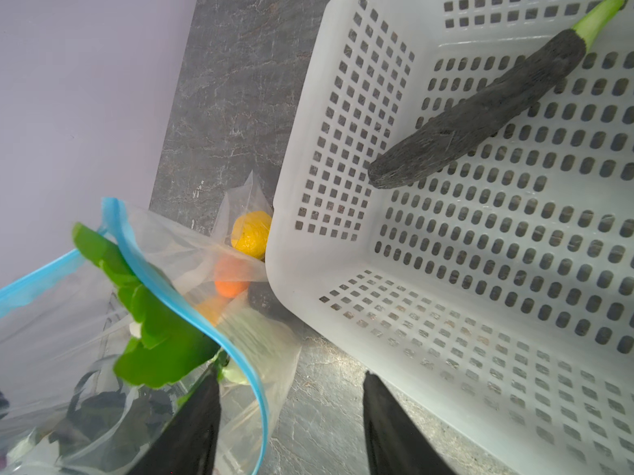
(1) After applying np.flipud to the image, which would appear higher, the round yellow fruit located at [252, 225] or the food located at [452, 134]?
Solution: the round yellow fruit
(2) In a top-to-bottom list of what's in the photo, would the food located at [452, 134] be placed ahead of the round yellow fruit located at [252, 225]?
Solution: yes
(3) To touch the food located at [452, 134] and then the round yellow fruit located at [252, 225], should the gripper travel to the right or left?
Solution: left
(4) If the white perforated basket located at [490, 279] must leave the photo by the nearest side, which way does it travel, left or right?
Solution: right
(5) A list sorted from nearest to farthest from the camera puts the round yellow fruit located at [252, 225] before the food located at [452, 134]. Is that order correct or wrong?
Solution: wrong
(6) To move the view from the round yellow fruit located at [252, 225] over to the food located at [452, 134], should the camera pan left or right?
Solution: right
